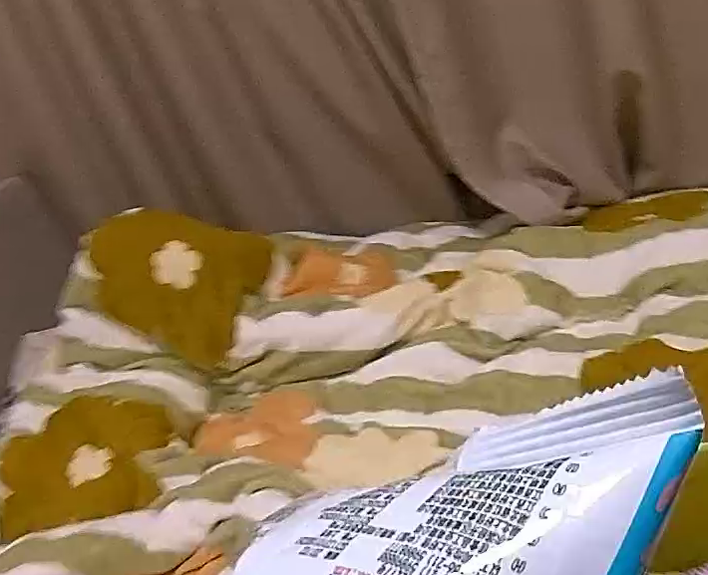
(1) Compute the depth of the spot at pixel (692, 132) in camera coordinates.
Solution: 125.2cm.
(2) distance from the spot at pixel (441, 355) to the green-striped flowered quilt located at (508, 323)?
Solution: 10.7cm.
(3) 50cm — is the green-striped flowered quilt located at (508, 323) closer than that to the camera? (yes/no)
Solution: No.
(4) From this vantage point, how far off is the spot at pixel (487, 308)?
Solution: 105.7cm.
(5) In terms of distance from the camera, does the spot at pixel (441, 355) exceed the spot at pixel (331, 115)? (yes/no)
Solution: No.
